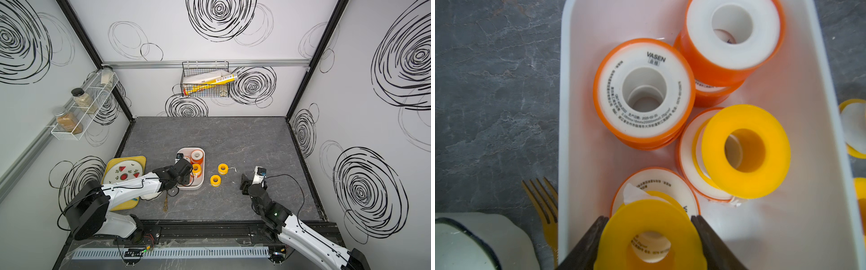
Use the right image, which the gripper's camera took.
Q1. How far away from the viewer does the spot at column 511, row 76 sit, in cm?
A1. Roughly 16.2 cm.

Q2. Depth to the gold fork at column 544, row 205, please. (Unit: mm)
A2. Approximately 144 mm.

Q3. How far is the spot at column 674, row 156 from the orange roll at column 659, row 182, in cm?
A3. 3.3 cm

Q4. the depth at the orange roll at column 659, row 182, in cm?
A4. Depth: 12.0 cm.

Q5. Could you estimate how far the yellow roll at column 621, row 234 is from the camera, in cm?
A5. The camera is 7.8 cm from the yellow roll at column 621, row 234.

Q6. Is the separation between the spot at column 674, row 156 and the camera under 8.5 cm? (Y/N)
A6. N

